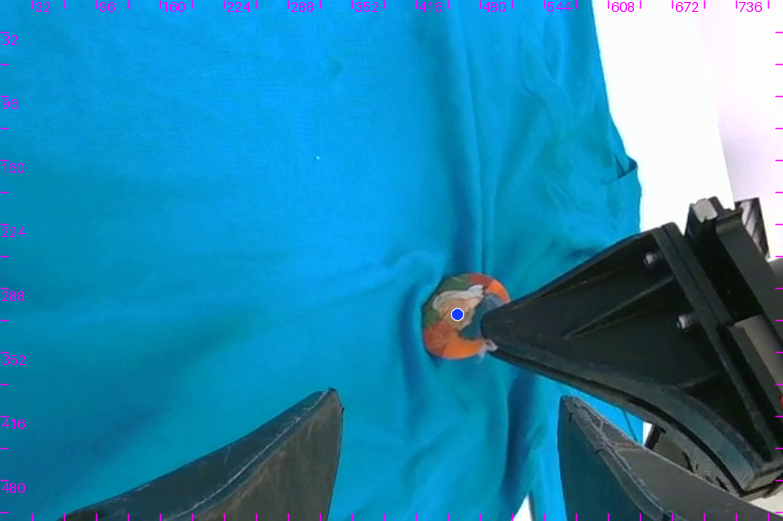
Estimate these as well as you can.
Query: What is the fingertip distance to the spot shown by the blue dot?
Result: 122 millimeters.
